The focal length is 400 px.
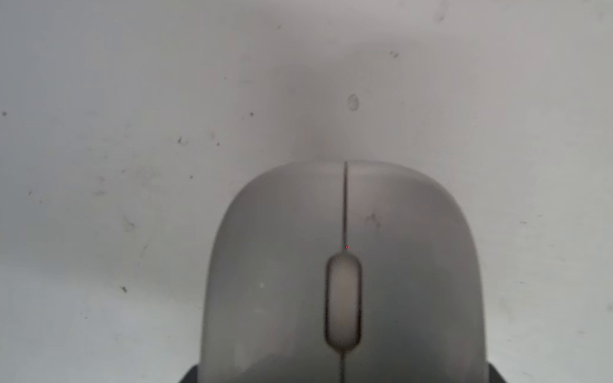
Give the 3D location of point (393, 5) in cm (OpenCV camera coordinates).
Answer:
(3.4, -6.7, 14.6)

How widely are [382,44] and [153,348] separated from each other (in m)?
0.133

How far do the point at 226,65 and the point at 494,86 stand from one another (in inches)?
4.00

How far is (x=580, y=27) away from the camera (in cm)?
14.0

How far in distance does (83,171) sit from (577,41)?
0.626ft

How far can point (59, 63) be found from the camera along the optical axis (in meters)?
0.157

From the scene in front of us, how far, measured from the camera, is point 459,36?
14.4 cm

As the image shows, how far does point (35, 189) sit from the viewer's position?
0.158 m

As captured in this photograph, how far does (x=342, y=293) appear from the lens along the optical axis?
0.068 meters

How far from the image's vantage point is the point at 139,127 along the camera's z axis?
0.155m

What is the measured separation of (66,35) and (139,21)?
1.08 inches

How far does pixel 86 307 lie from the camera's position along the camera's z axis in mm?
158

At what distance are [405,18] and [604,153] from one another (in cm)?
8.9

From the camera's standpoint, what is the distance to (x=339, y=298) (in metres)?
0.068

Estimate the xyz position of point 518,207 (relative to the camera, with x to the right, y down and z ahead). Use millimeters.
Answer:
(79, 5, 144)

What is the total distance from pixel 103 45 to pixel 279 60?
0.066 metres

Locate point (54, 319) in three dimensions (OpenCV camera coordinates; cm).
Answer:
(-8.9, 4.2, 15.9)

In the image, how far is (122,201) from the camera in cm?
15.6
